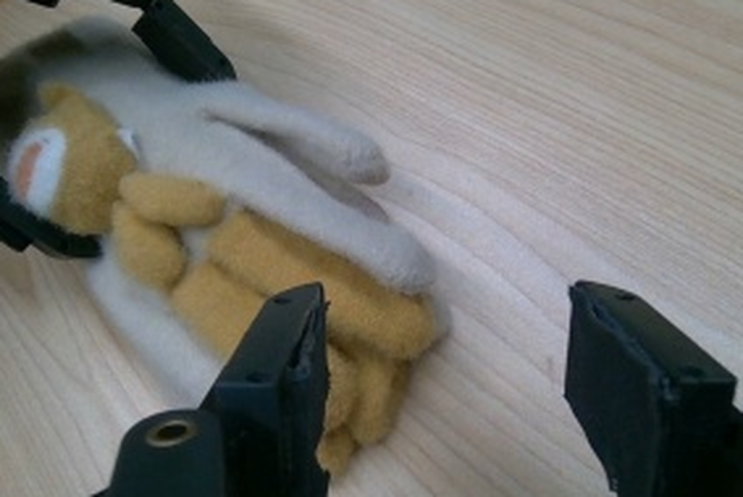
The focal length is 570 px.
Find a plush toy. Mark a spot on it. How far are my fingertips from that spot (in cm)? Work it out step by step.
Where the fingertips would meet: pixel (446, 319), depth ≈ 11.2 cm
Plush toy: pixel (198, 172), depth ≈ 16.9 cm
Ahead = object depth - fingertip depth = 16.9 - 11.2 = 5.7 cm
Right of the fingertips ≈ -6.9 cm
Down from the fingertips ≈ -4.0 cm
Straight-line distance = sqrt(ahead^2 + right^2 + down^2) = sqrt(5.7^2 + (-6.9)^2 + (-4.0)^2) = 9.8 cm
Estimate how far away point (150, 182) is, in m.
0.165
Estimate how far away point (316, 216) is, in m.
0.157
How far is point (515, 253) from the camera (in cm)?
17.8
